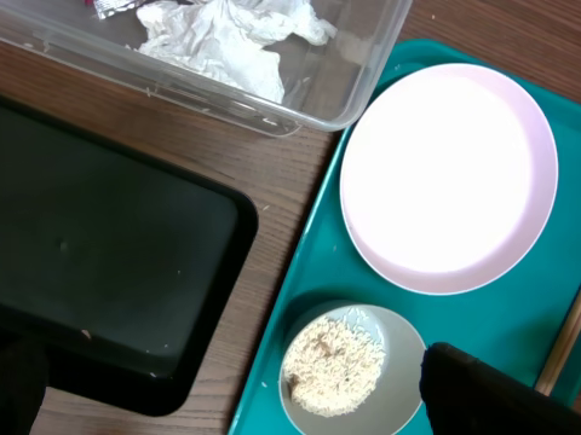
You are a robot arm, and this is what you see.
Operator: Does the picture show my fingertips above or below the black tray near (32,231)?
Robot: Below.
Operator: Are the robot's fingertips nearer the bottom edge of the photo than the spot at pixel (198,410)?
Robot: No.
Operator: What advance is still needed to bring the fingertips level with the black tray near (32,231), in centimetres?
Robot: 20.1 cm.
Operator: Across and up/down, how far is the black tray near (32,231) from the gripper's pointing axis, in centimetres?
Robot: Left: 16.1 cm, down: 7.3 cm.
